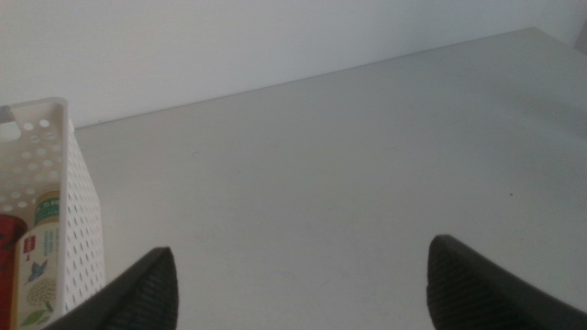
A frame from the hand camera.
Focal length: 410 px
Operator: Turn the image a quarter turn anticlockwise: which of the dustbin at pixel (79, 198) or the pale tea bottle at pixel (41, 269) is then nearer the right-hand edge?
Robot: the pale tea bottle
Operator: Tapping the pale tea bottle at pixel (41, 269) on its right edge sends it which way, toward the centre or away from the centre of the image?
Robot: away from the centre
